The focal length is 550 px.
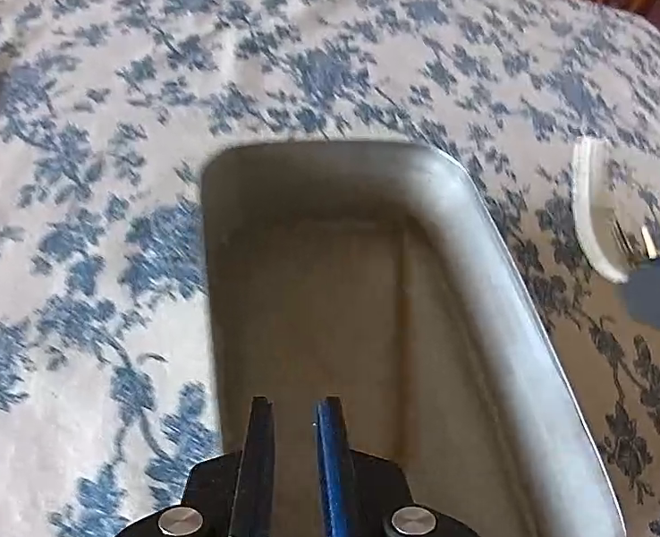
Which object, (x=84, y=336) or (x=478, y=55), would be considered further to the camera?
(x=478, y=55)

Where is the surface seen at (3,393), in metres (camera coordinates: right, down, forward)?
(-0.137, 0.053, 0.198)

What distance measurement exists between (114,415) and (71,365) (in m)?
0.031

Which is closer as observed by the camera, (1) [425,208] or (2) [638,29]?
(1) [425,208]

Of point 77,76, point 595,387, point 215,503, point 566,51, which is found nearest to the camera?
point 215,503

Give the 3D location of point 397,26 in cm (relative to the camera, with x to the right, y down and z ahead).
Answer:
(6.4, -22.3, 47.1)

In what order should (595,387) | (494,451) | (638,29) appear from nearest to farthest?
(494,451), (595,387), (638,29)

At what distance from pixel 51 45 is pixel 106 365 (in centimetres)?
31.1

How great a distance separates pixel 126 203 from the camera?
0.915 feet

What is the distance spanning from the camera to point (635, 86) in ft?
1.615

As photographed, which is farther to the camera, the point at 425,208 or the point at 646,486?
the point at 425,208

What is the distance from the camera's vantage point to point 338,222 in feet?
0.924

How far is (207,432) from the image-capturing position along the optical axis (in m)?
0.205

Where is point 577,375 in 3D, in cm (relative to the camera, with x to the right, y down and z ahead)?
(12.2, 5.2, 24.8)

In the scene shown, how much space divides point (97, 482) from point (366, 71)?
0.341m

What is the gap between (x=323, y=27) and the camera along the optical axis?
447 mm

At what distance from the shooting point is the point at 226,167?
23.5 cm

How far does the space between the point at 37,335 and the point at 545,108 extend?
0.396 metres

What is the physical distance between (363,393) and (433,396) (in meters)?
0.031

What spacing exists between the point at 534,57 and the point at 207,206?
0.402 m

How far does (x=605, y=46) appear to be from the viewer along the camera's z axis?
551mm

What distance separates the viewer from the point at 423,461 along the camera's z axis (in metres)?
0.210

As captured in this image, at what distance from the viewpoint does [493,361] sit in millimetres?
233
